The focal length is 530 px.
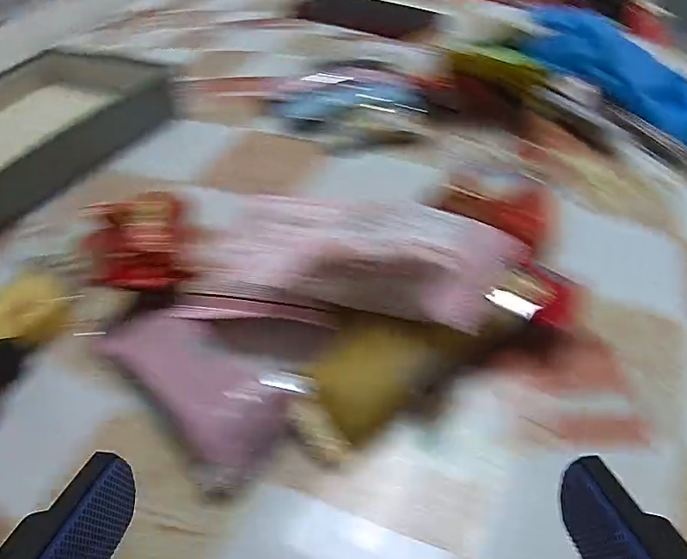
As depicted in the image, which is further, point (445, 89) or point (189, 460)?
point (445, 89)

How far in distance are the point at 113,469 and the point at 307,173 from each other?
0.21 m

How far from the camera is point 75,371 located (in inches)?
7.60

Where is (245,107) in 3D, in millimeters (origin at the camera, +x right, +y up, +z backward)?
(-68, 119, -350)

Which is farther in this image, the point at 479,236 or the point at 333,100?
the point at 333,100

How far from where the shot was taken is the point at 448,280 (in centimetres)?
16.6

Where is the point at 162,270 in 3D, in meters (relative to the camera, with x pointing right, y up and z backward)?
(-0.075, 0.004, -0.211)

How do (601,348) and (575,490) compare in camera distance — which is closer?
(575,490)

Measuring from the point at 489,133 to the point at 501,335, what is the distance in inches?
6.51

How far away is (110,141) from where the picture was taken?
30.1cm

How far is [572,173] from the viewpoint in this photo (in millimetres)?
282

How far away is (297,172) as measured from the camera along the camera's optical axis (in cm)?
28.7

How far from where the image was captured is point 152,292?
0.21m

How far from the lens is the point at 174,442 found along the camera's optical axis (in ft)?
0.56

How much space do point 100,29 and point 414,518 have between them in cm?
63.9

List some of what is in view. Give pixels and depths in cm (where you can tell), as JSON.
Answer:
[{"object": "pink packet", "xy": [211, 399], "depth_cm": 16.2}, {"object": "grey box", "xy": [13, 158]}]

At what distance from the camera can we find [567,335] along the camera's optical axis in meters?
0.20

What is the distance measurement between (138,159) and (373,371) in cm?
22.3
